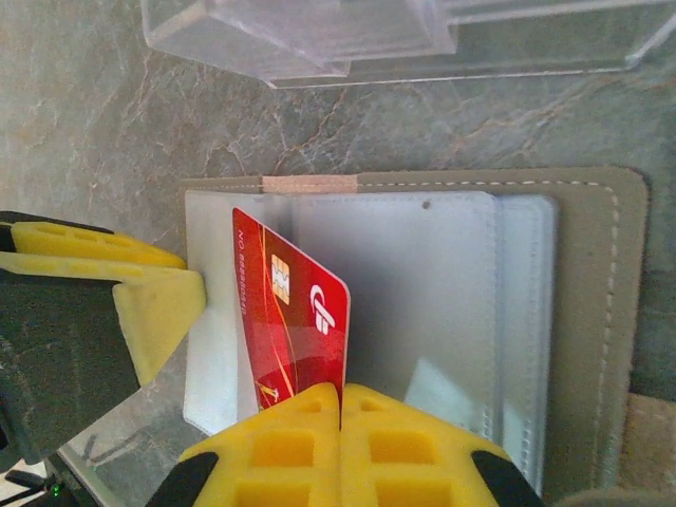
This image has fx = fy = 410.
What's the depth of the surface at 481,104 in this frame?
84 mm from the camera.

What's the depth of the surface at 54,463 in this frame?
448 mm from the camera.

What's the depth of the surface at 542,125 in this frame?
77 mm from the camera.

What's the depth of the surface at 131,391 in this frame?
129 mm from the camera.

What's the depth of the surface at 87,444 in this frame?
372 mm from the camera.

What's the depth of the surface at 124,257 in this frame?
163 mm from the camera.

